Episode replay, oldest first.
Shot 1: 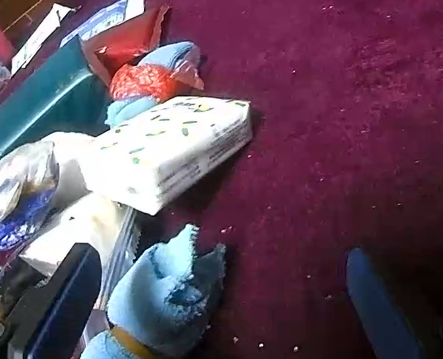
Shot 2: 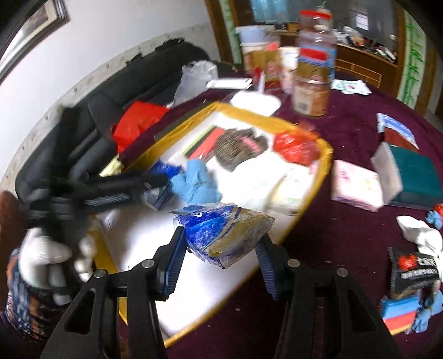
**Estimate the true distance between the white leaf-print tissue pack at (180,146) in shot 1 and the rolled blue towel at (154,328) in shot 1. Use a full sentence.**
The segment joining the white leaf-print tissue pack at (180,146) in shot 1 and the rolled blue towel at (154,328) in shot 1 has a length of 7.8cm.

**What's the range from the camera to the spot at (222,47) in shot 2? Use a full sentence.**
The distance between the camera and the spot at (222,47) in shot 2 comes out to 120.8cm.

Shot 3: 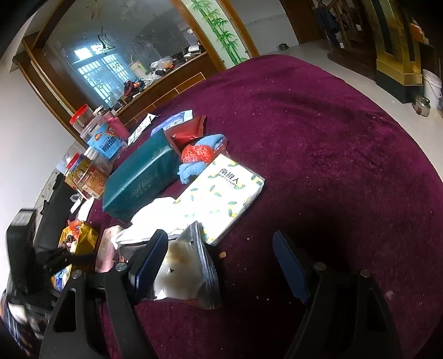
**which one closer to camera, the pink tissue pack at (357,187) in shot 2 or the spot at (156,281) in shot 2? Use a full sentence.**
Between the pink tissue pack at (357,187) in shot 2 and the spot at (156,281) in shot 2, the one that comes first in depth is the spot at (156,281) in shot 2.

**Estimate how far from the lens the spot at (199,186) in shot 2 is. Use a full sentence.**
From where the picture was taken, the spot at (199,186) in shot 2 is about 19.2cm away.

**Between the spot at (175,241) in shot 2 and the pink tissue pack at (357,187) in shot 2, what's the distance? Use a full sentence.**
The real-world distance between the spot at (175,241) in shot 2 and the pink tissue pack at (357,187) in shot 2 is approximately 20.8cm.

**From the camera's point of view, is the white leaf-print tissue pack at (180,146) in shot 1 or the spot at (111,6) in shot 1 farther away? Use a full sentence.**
Of the spot at (111,6) in shot 1 and the white leaf-print tissue pack at (180,146) in shot 1, the one with the larger depth is the spot at (111,6) in shot 1.

